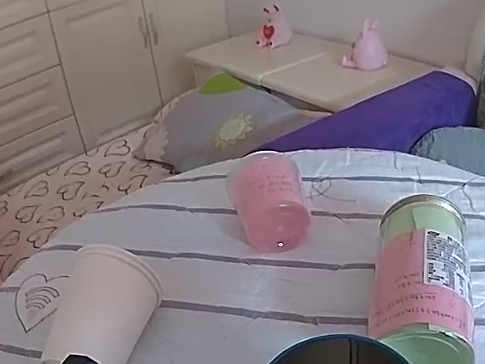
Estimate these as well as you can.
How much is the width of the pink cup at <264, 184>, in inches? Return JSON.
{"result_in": 2.2}
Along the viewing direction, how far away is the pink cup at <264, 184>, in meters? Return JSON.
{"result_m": 0.419}
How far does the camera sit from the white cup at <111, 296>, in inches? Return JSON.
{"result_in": 12.6}
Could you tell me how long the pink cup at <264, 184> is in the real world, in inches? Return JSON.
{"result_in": 3.4}
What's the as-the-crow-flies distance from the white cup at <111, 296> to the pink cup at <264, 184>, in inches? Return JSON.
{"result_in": 6.2}
